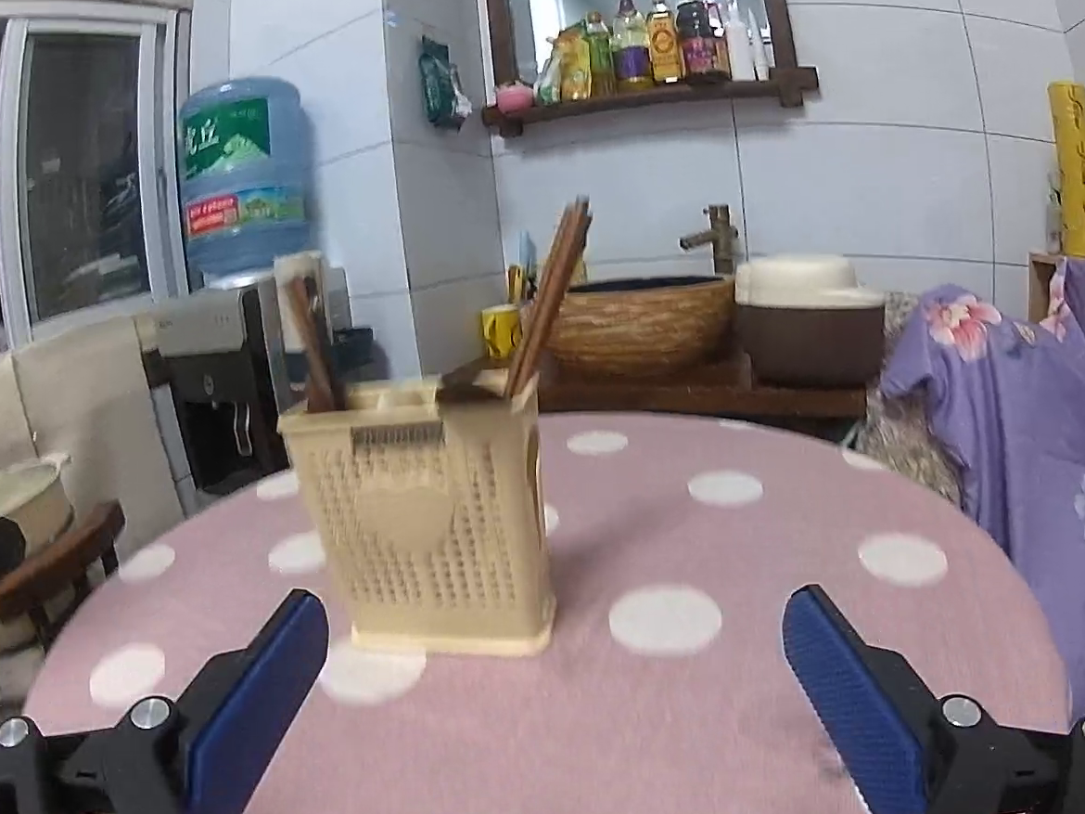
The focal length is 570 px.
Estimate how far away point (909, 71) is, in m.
0.884
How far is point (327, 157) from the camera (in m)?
1.015
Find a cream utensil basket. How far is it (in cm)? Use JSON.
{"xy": [422, 494], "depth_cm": 29.5}
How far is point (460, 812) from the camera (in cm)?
21.5
